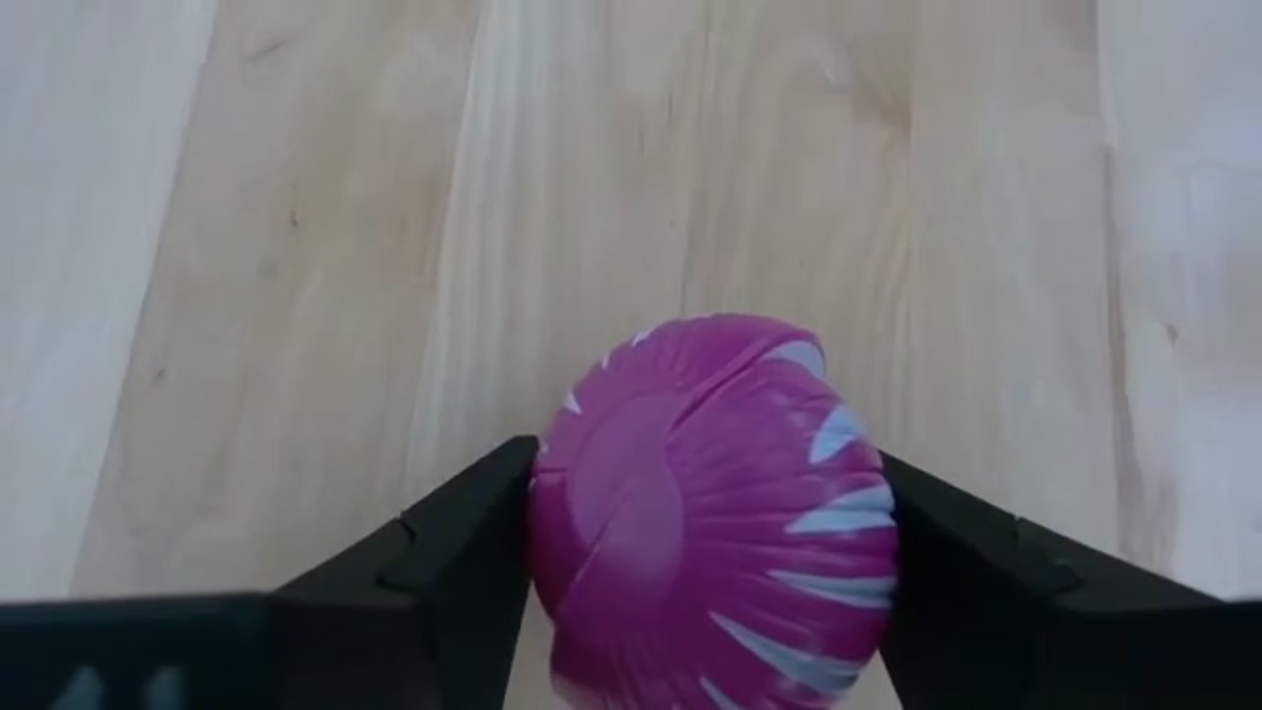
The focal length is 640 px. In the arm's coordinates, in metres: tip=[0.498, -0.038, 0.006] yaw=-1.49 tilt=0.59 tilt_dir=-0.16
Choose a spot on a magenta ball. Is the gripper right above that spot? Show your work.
Magenta ball: pixel (716, 535)
Spot straight below the gripper: (695, 472)
Gap right in the picture ~ -0.006 m (measured parallel to the ground, though from here the point appears right of the landing spot)
Gap up in the picture ~ -0.009 m
Picture right, in the arm's axes = (cos(yaw), sin(yaw)) = (cos(-1.49), sin(-1.49)) = (0.081, -0.997)
Picture up, in the arm's axes = (-sin(yaw), cos(yaw)) = (0.997, 0.081)
Move = gap right * picture right + gap up * picture up = -0.006 * (0.081, -0.997) + (-0.009) * (0.997, 0.081) = (-0.009, 0.005) m
Target = tip + move = (0.498, -0.038) + (-0.009, 0.005) = (0.489, -0.033) m
Length of the move = sqrt((-0.009)**2 + 0.005**2) = 0.010 m
Lined up (within 0.02 m)? 0.010 < 0.02, so yes
